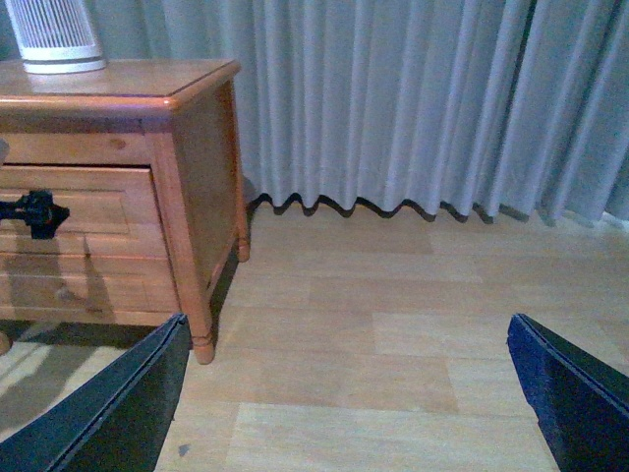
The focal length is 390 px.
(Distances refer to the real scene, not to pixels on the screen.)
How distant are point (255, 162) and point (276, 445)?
2.602 ft

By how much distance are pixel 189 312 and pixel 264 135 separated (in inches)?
25.04

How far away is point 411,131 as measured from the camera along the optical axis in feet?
3.72

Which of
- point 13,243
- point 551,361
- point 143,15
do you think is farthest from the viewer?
point 143,15

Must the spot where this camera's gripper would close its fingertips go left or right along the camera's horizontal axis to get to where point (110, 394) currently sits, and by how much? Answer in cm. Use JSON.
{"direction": "left", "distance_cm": 4.5}

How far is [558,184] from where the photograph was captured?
1.22 m

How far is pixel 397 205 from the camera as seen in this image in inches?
49.64

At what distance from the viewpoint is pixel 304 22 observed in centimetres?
96.0

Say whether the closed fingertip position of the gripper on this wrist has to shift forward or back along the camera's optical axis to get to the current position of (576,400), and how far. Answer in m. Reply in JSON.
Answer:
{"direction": "back", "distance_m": 0.022}

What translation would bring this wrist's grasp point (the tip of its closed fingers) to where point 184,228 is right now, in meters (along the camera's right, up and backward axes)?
(-0.198, 0.040, -0.469)

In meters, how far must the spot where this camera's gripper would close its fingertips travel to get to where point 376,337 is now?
0.76

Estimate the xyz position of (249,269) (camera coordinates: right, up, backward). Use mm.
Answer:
(-173, -77, -1031)

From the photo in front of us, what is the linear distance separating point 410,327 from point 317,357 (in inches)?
8.67

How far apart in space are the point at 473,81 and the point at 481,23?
139mm

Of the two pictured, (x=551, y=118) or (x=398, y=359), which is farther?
(x=551, y=118)

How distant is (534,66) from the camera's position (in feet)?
3.35

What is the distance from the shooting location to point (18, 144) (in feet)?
1.67

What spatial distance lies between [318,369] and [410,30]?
2.711 ft

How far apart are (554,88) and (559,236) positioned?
1.461 ft

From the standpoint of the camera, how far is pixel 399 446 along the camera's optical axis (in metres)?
0.62

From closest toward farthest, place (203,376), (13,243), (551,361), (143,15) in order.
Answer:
(551,361) → (13,243) → (203,376) → (143,15)

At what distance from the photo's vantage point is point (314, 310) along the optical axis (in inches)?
35.56

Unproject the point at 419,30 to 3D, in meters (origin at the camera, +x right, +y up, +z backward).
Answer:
(0.261, 0.525, -0.972)

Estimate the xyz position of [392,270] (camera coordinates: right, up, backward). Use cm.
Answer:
(20.6, -8.0, -104.1)

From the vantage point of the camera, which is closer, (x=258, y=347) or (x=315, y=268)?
(x=258, y=347)

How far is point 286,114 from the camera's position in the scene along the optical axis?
109.4cm
